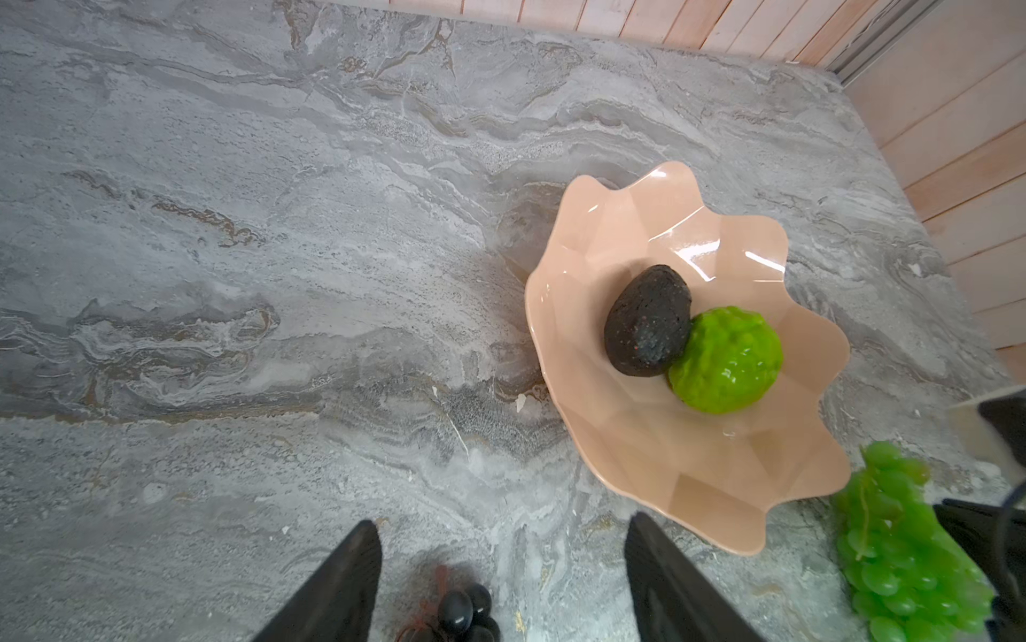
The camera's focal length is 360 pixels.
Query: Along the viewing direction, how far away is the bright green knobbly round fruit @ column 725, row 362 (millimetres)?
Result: 238 millimetres
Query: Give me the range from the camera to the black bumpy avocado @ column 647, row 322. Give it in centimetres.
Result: 24.3 centimetres
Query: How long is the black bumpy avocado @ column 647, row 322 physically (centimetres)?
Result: 8.1 centimetres
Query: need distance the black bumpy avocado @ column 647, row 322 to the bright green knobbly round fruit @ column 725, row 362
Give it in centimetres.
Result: 5.6 centimetres
